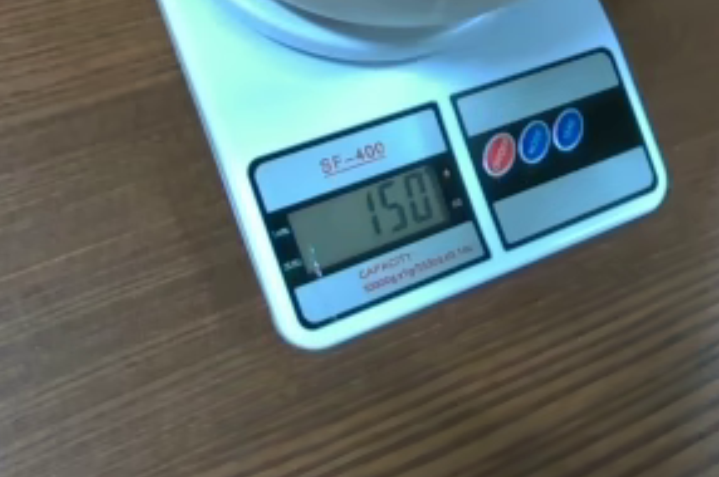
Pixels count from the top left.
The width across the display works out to 0.8 inches.
